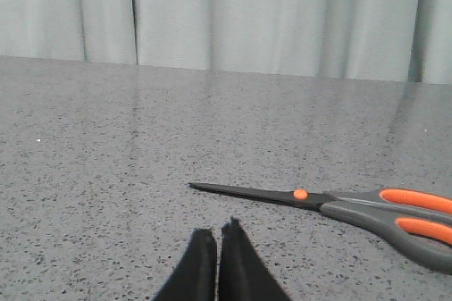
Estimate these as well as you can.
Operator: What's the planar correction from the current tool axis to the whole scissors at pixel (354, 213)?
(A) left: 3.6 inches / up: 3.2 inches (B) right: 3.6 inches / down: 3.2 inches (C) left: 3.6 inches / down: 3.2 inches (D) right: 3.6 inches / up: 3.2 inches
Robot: B
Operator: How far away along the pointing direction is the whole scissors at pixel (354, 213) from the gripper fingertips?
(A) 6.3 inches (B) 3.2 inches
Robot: A
